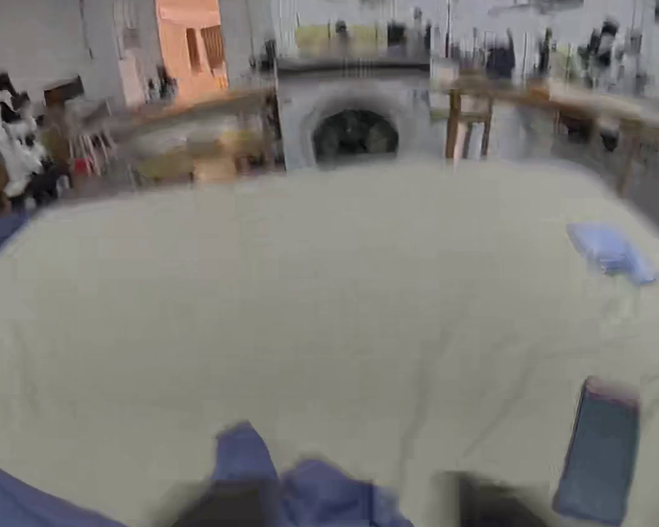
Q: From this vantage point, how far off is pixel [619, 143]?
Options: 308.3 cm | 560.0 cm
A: 308.3 cm
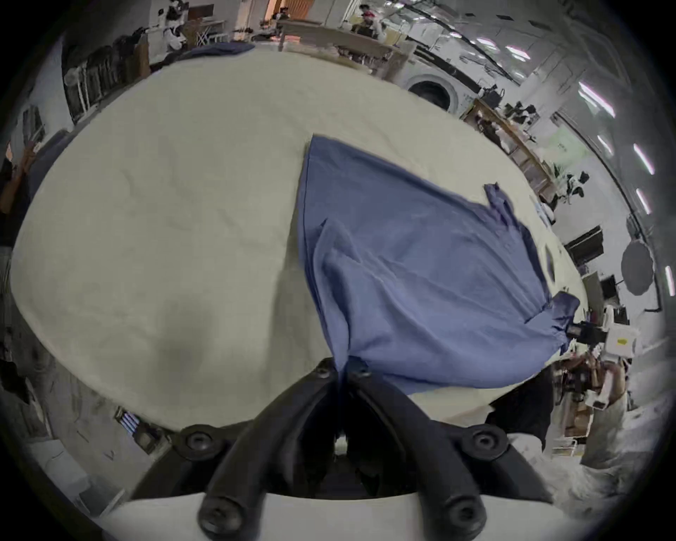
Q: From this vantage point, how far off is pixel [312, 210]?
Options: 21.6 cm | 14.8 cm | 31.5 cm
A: 21.6 cm
